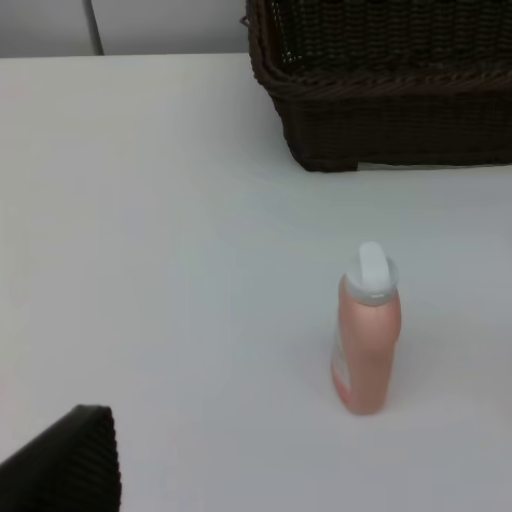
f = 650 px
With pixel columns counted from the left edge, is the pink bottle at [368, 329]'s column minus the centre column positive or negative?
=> positive
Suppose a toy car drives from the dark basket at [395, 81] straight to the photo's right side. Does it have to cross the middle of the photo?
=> no
